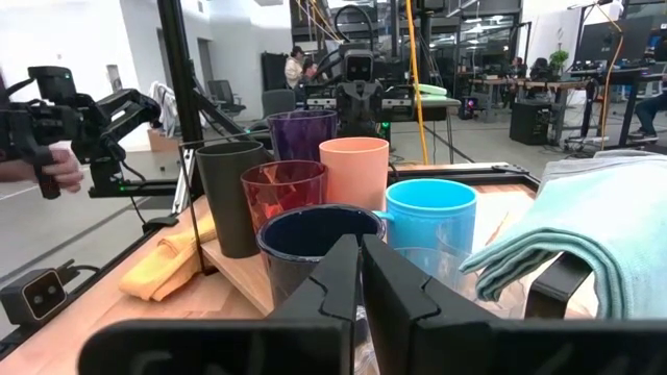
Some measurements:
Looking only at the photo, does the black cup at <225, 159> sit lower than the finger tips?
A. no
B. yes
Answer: A
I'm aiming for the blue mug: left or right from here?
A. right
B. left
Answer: A
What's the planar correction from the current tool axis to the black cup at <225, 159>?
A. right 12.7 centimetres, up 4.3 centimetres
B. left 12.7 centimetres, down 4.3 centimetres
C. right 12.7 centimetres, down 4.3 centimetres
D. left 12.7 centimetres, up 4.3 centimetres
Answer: B
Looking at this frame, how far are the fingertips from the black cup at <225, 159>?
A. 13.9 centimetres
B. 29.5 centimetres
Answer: B
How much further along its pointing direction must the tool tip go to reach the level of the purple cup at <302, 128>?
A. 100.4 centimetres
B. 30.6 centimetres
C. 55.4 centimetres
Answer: B
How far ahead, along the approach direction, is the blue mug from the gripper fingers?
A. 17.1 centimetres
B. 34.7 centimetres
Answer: A
